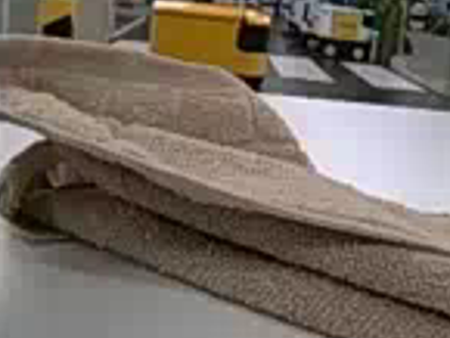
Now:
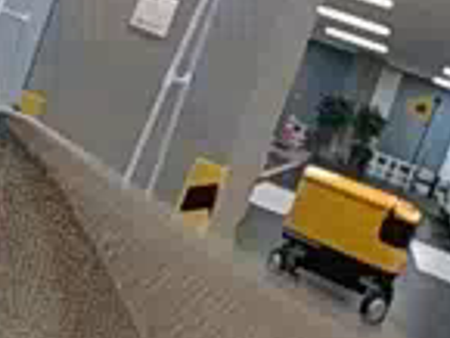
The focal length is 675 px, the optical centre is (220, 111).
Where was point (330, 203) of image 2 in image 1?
[185, 29]
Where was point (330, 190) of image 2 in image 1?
[182, 17]
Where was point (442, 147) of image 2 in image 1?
out of view
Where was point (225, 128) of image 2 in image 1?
out of view
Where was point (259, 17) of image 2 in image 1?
out of view
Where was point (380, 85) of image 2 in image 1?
out of view
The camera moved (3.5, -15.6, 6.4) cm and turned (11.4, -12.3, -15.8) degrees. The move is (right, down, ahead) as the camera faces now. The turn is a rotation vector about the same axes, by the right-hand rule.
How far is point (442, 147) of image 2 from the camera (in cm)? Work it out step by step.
In image 1: out of view, so can't triangulate
Estimated depth ≈ 865.1 cm
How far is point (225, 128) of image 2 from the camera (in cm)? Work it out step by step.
In image 1: out of view, so can't triangulate
Estimated depth ≈ 202.3 cm
